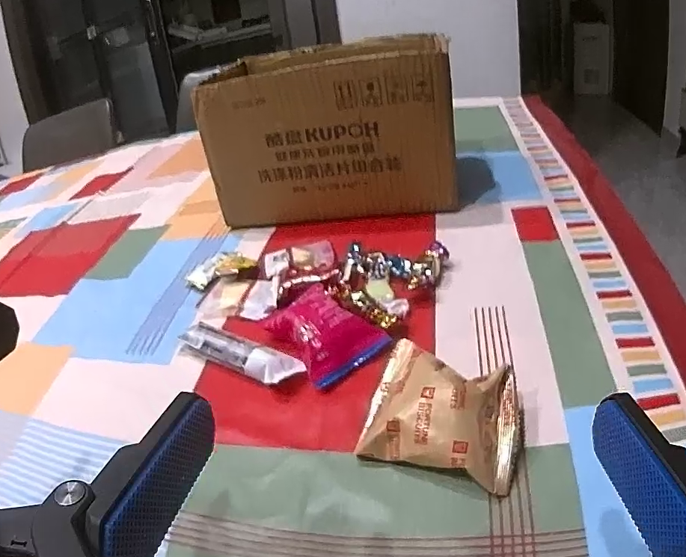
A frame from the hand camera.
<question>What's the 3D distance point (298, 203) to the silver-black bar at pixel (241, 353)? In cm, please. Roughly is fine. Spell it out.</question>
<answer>nineteen centimetres</answer>
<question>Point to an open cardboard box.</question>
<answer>(332, 136)</answer>
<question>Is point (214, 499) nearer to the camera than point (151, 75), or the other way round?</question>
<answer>point (214, 499)</answer>
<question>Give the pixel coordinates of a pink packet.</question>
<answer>(328, 334)</answer>
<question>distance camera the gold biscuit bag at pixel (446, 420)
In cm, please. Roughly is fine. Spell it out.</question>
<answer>twenty centimetres</answer>
